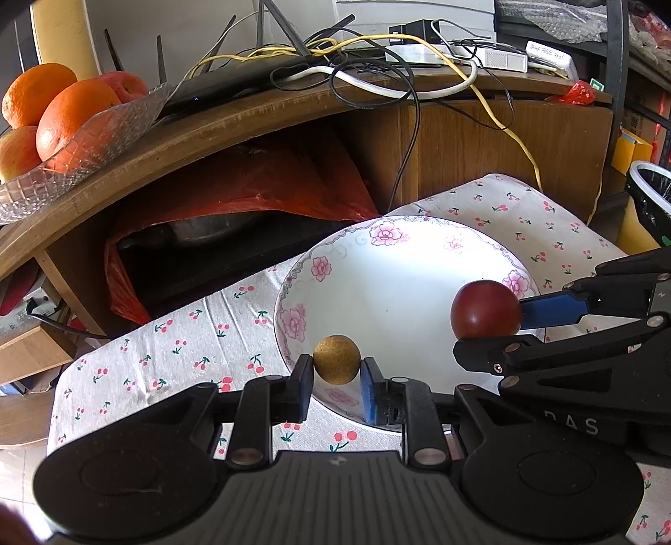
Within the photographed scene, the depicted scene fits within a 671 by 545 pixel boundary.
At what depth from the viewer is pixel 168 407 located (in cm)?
7.6

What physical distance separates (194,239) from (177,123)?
0.146 m

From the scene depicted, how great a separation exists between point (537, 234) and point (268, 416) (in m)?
0.305

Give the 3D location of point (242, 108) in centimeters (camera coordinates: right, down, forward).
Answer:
(-7.8, -15.2, 22.0)

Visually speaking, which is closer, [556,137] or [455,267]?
[455,267]

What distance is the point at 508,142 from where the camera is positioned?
1.029ft

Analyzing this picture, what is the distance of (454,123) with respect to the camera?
285 millimetres

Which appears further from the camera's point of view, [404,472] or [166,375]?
[166,375]

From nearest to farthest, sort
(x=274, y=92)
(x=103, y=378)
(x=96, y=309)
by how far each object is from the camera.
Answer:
(x=103, y=378), (x=274, y=92), (x=96, y=309)

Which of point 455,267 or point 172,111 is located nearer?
point 455,267

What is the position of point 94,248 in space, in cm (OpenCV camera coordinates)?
(-28.5, -4.9, 28.4)

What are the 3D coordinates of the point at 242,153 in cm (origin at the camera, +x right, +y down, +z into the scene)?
(-11.6, -17.0, 34.7)

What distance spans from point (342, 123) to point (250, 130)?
301 millimetres

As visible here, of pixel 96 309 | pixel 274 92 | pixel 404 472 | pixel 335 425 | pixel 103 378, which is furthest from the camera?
pixel 96 309

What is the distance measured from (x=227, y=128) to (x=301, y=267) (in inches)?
4.98

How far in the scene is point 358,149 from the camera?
17.77 inches

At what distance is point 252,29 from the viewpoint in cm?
40.1

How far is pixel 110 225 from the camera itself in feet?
1.024

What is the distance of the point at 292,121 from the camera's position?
237 mm

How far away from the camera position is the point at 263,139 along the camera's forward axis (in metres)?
0.363

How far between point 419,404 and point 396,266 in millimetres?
175

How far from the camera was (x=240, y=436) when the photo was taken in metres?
0.068

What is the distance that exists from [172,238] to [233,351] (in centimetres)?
20.0
